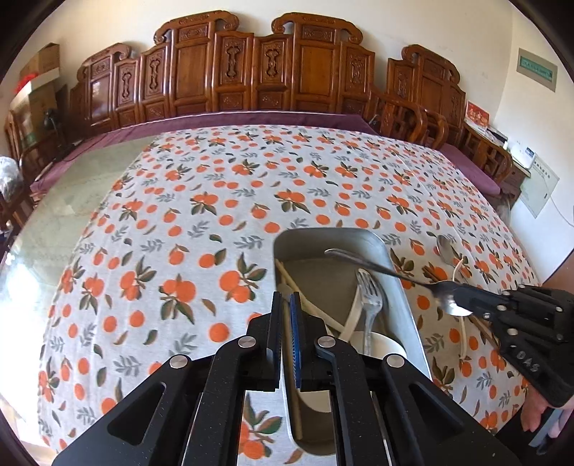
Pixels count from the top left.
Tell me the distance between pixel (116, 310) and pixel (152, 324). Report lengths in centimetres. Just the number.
6.0

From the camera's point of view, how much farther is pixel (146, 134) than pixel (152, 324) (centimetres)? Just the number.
64.7

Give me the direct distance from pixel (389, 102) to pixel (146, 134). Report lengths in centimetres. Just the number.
122.3

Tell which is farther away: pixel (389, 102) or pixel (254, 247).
pixel (389, 102)

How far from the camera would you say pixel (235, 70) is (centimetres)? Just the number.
92.5

